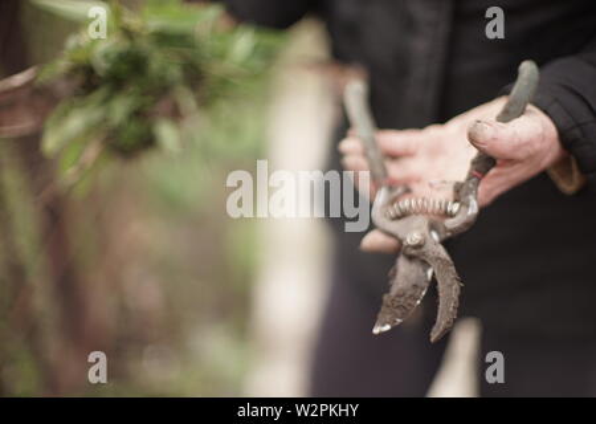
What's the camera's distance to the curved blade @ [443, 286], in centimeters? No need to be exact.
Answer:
62 centimeters.
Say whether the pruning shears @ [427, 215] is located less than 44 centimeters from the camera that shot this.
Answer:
No.
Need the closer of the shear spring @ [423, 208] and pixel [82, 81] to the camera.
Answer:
The shear spring @ [423, 208] is closer.
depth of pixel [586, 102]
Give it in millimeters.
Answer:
Estimated at 644 millimeters.
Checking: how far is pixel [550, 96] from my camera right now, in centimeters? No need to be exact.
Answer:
Estimated at 64 centimeters.
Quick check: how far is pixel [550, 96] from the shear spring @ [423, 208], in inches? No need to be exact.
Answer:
About 5 inches.
